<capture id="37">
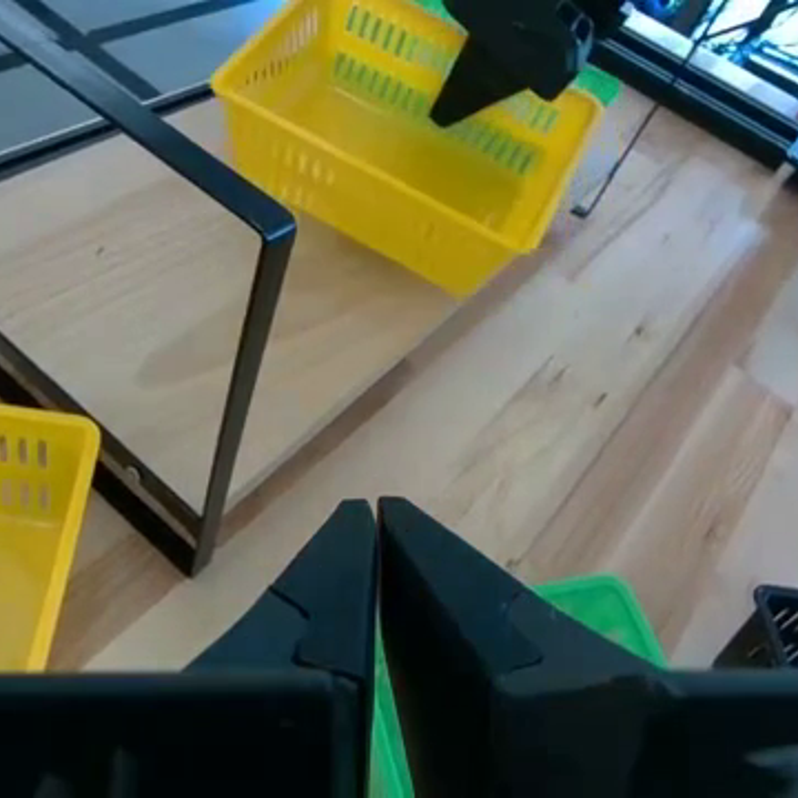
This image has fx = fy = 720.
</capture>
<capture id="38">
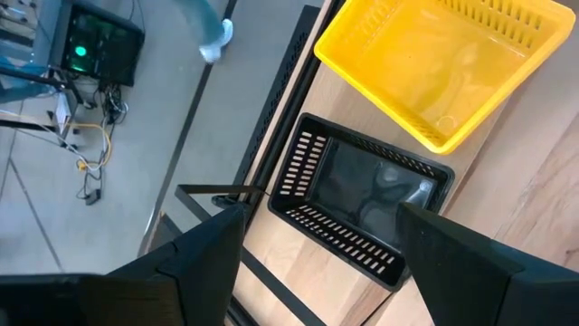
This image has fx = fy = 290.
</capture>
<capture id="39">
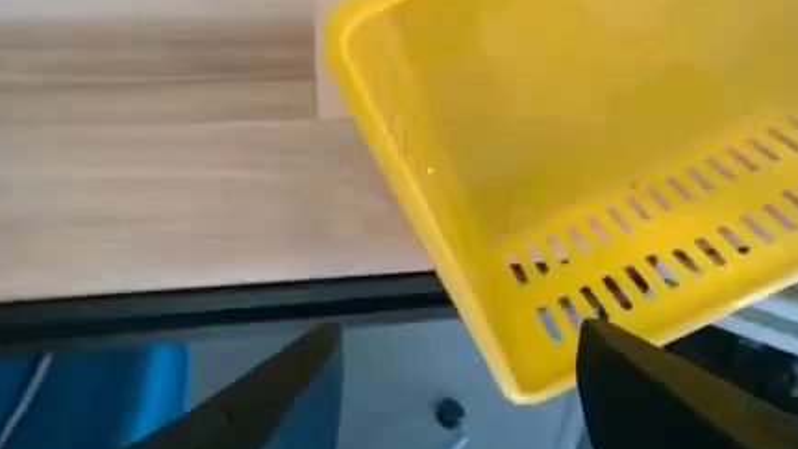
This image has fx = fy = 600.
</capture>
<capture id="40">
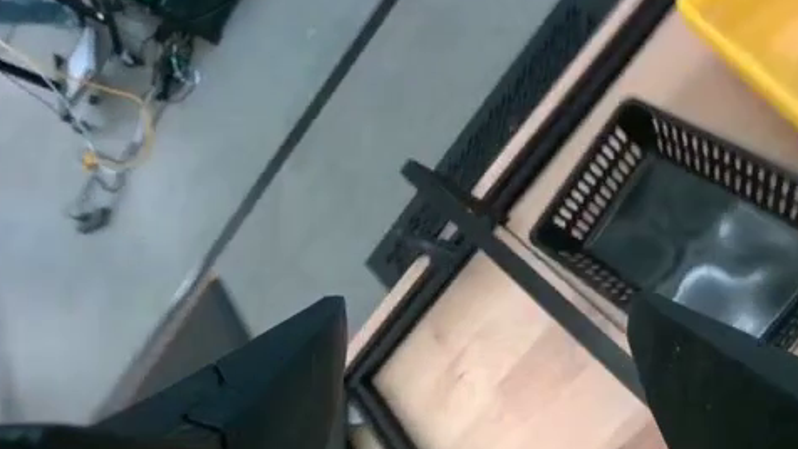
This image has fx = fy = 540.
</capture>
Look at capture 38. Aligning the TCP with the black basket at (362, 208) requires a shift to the right.
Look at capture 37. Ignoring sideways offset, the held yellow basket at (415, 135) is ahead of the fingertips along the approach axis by 337 mm.
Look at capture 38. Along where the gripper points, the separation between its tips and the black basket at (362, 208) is 189 mm.
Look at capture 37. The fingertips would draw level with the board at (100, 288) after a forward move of 220 mm.
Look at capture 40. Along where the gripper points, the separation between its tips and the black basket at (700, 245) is 228 mm.
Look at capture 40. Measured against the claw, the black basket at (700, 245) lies right.
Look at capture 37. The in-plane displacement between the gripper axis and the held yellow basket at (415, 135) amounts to 51 mm to the right and 61 mm up.
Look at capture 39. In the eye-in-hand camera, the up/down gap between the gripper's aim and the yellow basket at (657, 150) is 14 mm up.
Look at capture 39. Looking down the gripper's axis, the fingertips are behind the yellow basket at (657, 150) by 105 mm.
